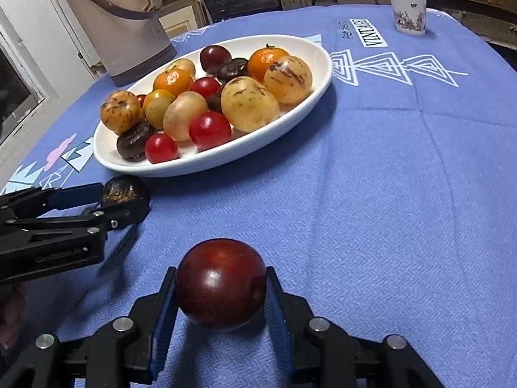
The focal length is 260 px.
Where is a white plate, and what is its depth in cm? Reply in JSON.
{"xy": [309, 98], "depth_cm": 16.4}
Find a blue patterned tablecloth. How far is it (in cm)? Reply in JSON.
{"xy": [416, 206], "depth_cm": 12.6}
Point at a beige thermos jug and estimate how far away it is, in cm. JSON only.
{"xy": [116, 8], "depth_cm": 34.5}
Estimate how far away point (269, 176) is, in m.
0.182
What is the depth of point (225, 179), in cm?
19.7
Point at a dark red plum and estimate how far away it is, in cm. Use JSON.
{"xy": [221, 283], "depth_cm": 10.2}
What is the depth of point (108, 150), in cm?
24.9
